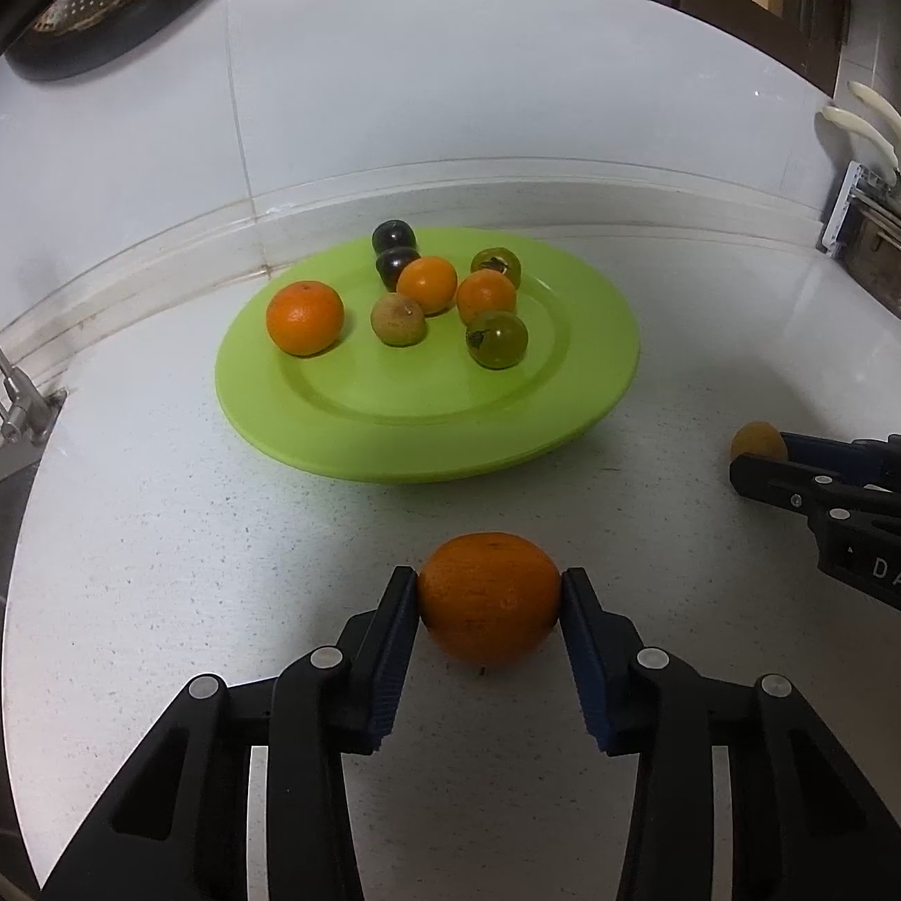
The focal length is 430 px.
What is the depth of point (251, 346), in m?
0.187
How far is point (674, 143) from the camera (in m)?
0.294
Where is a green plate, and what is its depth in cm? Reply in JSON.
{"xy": [369, 423], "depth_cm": 16.5}
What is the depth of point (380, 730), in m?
0.066
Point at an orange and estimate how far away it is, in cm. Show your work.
Pixel: (489, 592)
Opposite edges: (419, 606), (560, 594)
Apparent size = sqrt((560 - 419)**2 + (606 - 594)**2) = 142 px
True size ~ 3.6 cm
Distance from the camera = focal length * true size / apparent size = 430 * 3.6 / 142 = 10.9 cm
